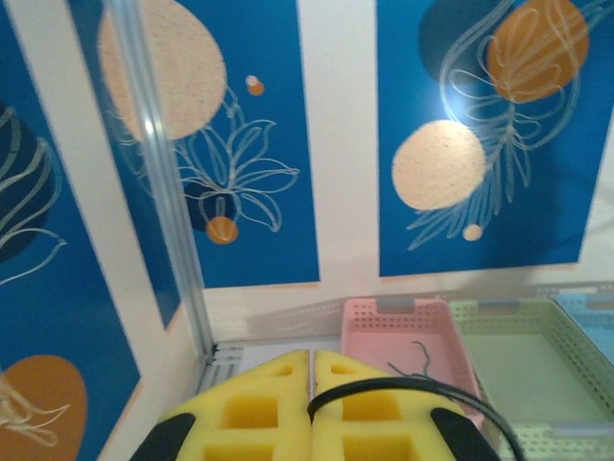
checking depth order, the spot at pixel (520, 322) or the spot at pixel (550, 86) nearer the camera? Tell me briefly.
The spot at pixel (550, 86), I think.
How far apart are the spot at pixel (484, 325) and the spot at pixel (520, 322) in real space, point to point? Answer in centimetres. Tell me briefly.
6.9 centimetres
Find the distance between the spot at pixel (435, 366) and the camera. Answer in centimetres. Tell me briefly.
71.2 centimetres or so.
